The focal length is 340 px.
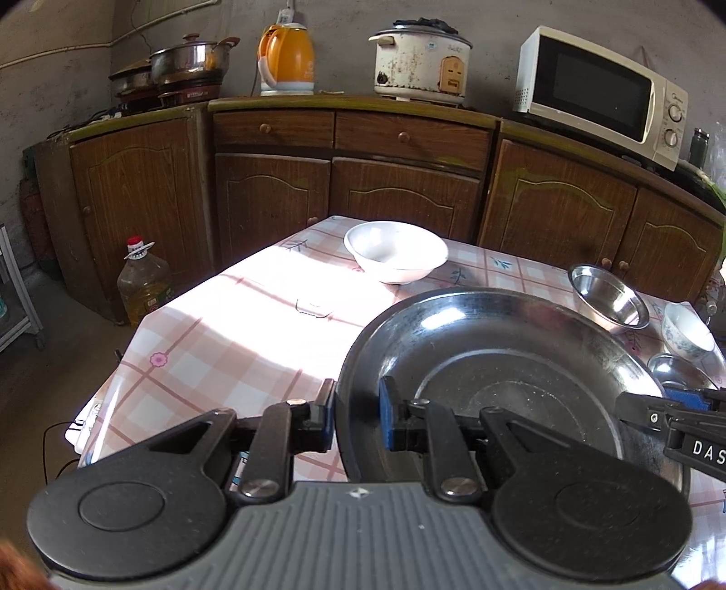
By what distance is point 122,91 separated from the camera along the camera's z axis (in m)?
0.913

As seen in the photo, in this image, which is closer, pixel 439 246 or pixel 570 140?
pixel 439 246

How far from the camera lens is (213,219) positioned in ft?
3.270

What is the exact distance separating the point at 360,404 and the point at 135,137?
99.2cm

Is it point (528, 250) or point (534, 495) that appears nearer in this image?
point (534, 495)

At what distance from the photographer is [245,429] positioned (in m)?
0.091

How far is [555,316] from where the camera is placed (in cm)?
21.0

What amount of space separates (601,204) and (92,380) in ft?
5.005

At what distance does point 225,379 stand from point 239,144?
0.764 metres

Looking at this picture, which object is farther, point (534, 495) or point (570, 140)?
point (570, 140)

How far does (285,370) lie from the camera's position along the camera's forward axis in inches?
13.69

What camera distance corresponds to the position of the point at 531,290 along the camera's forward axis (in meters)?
0.522

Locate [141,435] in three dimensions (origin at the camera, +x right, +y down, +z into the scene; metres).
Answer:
(-0.194, 0.111, 0.238)

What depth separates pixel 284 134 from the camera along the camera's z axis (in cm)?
78.1

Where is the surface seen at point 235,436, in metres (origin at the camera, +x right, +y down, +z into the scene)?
(-0.036, 0.036, 0.088)

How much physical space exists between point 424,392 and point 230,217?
3.147 ft

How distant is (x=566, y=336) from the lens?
20.5 cm
